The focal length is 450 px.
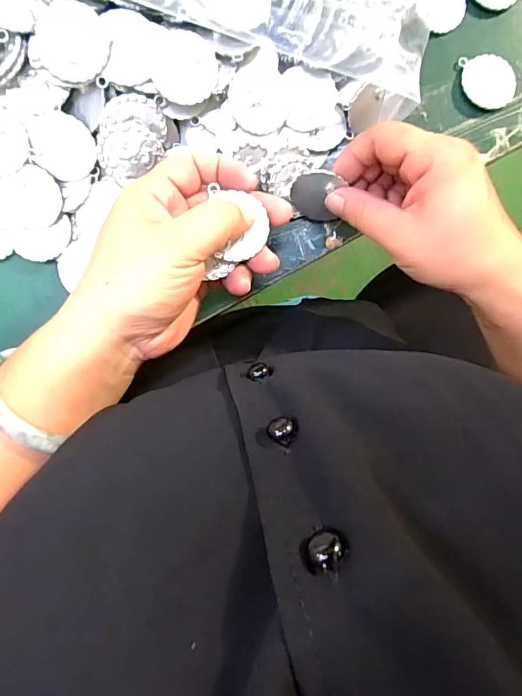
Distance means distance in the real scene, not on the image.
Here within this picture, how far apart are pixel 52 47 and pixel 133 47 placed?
4.2cm

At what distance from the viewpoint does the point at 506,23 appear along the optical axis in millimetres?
287

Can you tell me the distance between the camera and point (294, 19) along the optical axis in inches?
9.59

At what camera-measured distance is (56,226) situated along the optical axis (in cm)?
27.5

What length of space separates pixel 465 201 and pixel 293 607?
0.192 m

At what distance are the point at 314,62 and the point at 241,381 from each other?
0.190 m

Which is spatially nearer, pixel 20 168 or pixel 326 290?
pixel 20 168

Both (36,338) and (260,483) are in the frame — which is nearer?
(260,483)

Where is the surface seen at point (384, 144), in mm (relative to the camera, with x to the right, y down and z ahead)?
(65, -107, 226)

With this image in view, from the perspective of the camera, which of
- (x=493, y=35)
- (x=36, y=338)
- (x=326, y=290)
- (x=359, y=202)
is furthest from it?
(x=326, y=290)

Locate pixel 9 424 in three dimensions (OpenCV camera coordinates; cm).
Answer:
(-11.5, 3.4, 20.9)

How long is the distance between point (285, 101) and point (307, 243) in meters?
0.088

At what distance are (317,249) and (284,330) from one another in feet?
0.191

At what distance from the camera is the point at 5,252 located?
0.280 meters

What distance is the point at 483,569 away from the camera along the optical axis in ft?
0.442

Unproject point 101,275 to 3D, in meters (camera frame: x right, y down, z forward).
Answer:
(-0.072, -0.034, 0.203)

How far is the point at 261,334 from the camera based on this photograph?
0.998ft

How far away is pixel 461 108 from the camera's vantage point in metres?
0.288

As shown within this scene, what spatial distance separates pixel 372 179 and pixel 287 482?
19.2cm

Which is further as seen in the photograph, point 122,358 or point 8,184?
point 8,184

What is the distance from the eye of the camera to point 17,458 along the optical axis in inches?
8.52

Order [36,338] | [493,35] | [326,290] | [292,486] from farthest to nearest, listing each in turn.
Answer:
1. [326,290]
2. [493,35]
3. [36,338]
4. [292,486]

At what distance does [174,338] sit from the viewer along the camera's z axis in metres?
0.237
